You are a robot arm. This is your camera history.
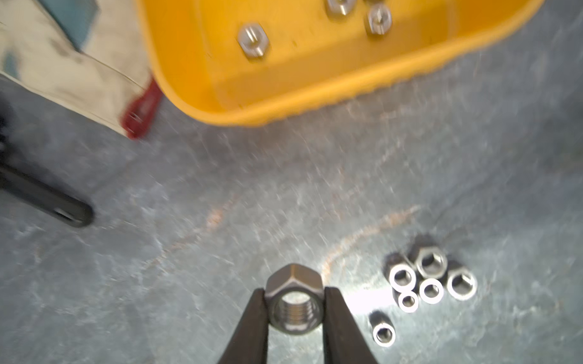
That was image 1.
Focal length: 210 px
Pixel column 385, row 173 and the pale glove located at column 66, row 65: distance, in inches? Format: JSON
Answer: {"estimate_in": 12.0}
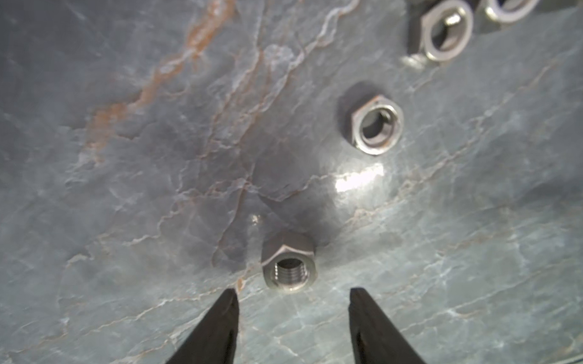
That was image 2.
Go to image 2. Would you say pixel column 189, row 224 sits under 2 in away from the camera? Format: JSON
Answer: {"estimate": false}
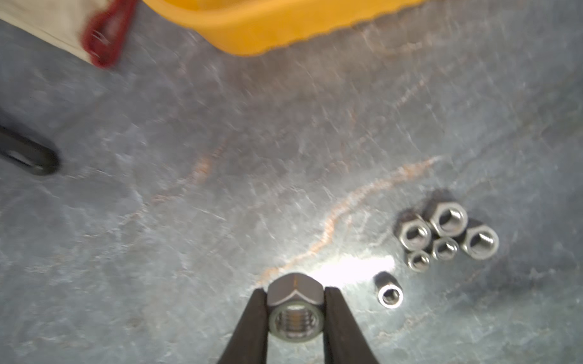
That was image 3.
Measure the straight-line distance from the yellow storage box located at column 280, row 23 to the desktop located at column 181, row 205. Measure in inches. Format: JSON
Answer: {"estimate_in": 5.8}
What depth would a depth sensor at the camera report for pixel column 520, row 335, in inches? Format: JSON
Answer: {"estimate_in": 6.9}
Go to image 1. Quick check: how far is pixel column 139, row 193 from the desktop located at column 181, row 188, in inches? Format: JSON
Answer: {"estimate_in": 1.7}
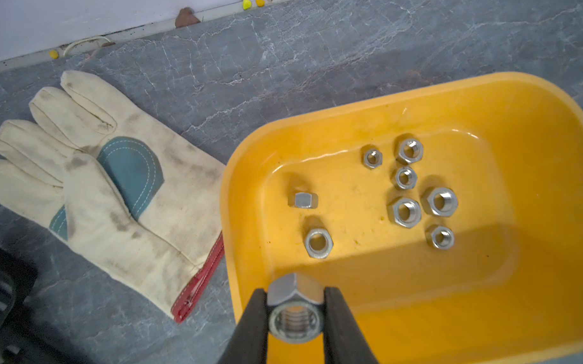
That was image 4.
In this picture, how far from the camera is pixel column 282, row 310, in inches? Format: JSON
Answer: {"estimate_in": 3.6}
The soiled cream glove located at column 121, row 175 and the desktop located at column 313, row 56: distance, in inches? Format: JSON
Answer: {"estimate_in": 8.7}
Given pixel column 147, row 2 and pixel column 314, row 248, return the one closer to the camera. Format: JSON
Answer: {"estimate": "pixel column 314, row 248"}
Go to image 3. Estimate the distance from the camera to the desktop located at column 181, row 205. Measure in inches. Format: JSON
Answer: {"estimate_in": 7.2}
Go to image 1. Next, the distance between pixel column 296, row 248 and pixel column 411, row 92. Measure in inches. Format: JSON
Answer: {"estimate_in": 6.5}
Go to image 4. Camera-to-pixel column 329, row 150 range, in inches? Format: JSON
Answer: {"estimate_in": 7.9}
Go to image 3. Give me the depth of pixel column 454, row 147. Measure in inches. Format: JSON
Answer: {"estimate_in": 6.4}
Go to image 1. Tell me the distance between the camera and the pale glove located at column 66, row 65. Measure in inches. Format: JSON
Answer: {"estimate_in": 7.7}
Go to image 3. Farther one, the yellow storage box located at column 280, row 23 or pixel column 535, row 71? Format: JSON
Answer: {"estimate": "pixel column 535, row 71"}
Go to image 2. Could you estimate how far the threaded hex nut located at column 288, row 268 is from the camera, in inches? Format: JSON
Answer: {"estimate_in": 4.2}
